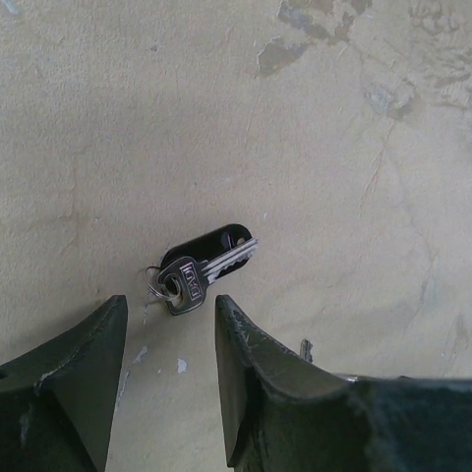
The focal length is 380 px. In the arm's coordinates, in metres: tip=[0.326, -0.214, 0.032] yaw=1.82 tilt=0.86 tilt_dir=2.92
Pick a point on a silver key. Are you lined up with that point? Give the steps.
Silver key: pixel (185, 279)
Going straight down, the gripper lands at: (152, 293)
Gap right in the image ≈ 0.014 m
Gap up in the image ≈ 0.006 m
Image right, in the arm's axes = (cos(yaw), sin(yaw)) = (cos(1.82), sin(1.82)) = (-0.247, 0.969)
Image up, in the arm's axes = (-sin(yaw), cos(yaw)) = (-0.969, -0.247)
Move = gap right × image right + gap up × image up = 0.014 × (-0.247, 0.969) + 0.006 × (-0.969, -0.247) = (-0.009, 0.012) m
Goal = tip + move = (0.326, -0.214) + (-0.009, 0.012) = (0.317, -0.202) m
Length of the move = √((-0.009)² + 0.012²) = 0.015 m
Lined up (within 0.02 m)? 0.015 < 0.02, so yes
